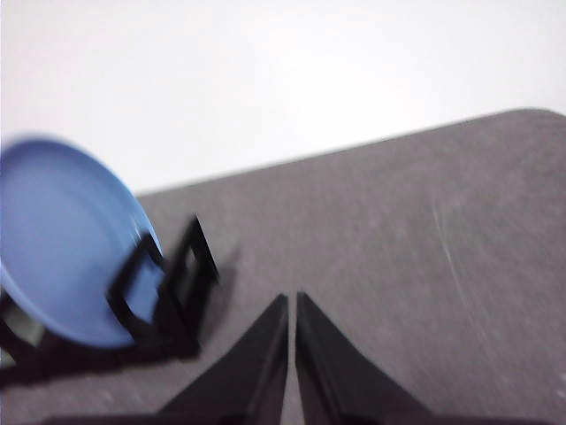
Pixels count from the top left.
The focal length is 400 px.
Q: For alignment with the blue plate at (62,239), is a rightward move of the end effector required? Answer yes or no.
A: no
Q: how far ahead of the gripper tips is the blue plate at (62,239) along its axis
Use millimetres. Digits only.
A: 229
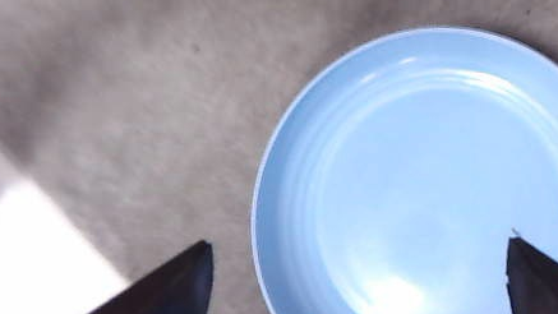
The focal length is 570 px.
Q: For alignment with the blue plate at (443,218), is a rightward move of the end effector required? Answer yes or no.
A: yes
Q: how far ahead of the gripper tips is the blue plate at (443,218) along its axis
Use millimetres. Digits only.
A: 164
